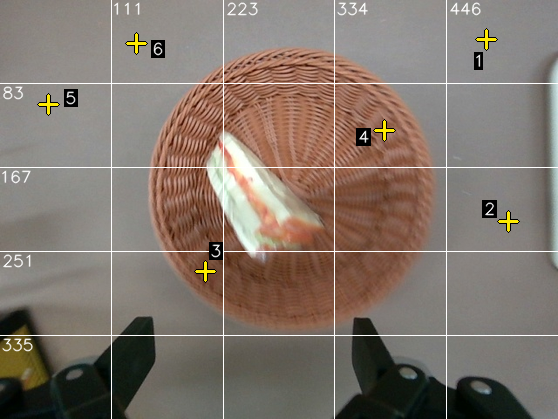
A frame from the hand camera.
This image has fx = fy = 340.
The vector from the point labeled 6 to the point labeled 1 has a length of 38.2 centimeters.
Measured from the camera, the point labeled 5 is 39.2 centimeters away.
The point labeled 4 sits 35.5 centimeters from the camera.
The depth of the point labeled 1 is 36.2 centimeters.
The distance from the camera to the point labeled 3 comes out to 38.7 centimeters.
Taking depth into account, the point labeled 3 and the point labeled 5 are 26.8 centimeters apart.
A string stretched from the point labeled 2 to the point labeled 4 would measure 19.7 centimeters.
